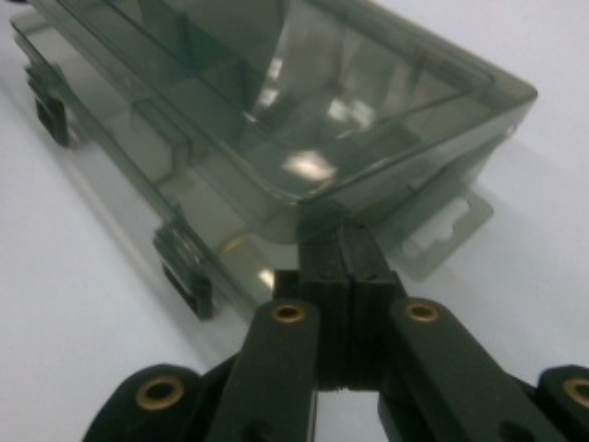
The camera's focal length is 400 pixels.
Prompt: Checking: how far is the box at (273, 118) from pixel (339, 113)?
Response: 34 mm

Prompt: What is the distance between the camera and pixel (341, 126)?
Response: 203 mm

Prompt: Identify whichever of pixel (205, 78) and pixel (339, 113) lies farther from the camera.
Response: Pixel (339, 113)

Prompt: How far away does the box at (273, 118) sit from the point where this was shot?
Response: 204 mm

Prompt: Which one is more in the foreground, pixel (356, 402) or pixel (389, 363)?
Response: Pixel (389, 363)

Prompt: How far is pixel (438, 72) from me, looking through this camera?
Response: 172 mm

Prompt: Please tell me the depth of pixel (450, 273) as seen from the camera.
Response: 162 mm

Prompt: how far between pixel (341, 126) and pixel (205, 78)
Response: 72 mm

